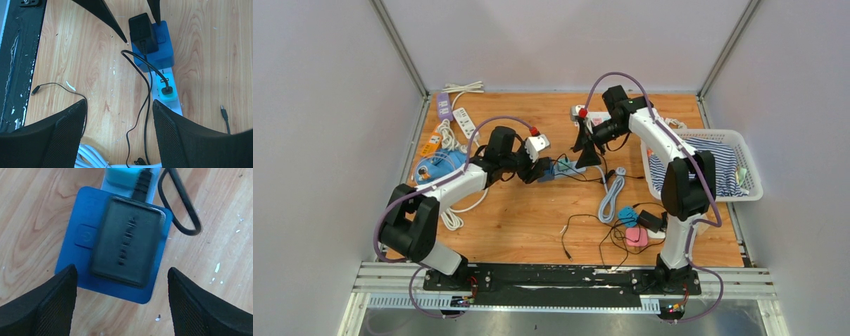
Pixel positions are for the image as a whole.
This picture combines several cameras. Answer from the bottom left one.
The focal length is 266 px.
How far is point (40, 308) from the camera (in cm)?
8.6
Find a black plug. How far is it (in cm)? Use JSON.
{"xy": [126, 241], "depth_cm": 10.9}
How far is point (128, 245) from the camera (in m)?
0.109
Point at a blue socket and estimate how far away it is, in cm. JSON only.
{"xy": [74, 257], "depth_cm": 15.3}
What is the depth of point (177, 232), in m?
0.242
